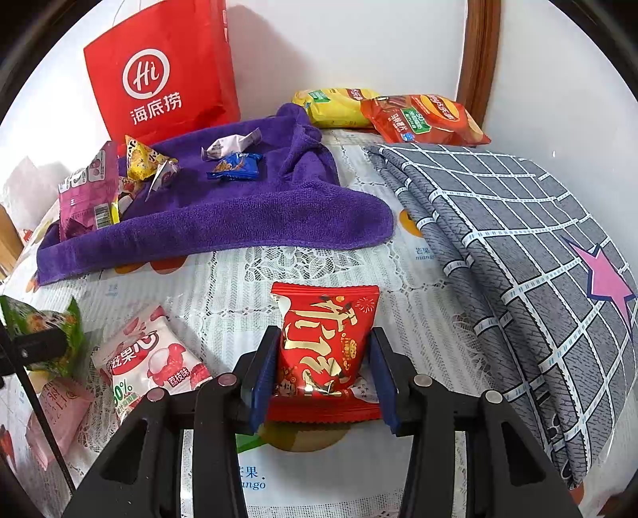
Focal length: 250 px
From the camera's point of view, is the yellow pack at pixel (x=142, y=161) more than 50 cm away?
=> no
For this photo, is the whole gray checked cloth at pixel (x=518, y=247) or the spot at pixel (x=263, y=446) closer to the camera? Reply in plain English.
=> Between the spot at pixel (x=263, y=446) and the whole gray checked cloth at pixel (x=518, y=247), the nearer to the camera turns out to be the spot at pixel (x=263, y=446).
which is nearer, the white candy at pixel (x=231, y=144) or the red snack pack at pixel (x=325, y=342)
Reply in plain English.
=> Between the white candy at pixel (x=231, y=144) and the red snack pack at pixel (x=325, y=342), the lens is nearest to the red snack pack.
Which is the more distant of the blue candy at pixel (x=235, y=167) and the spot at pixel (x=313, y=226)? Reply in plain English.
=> Of the pair the blue candy at pixel (x=235, y=167) and the spot at pixel (x=313, y=226), the one farther out is the blue candy at pixel (x=235, y=167).
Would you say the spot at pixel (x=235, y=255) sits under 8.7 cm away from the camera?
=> no
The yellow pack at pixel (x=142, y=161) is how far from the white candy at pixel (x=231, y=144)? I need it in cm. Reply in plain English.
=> From the white candy at pixel (x=231, y=144) to the yellow pack at pixel (x=142, y=161) it is 12.6 cm.
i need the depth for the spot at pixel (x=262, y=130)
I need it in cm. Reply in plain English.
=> By my estimate, the spot at pixel (x=262, y=130) is 27.3 cm from the camera.
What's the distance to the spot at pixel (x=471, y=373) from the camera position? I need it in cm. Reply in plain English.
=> The image puts the spot at pixel (x=471, y=373) at a depth of 10.7 cm.
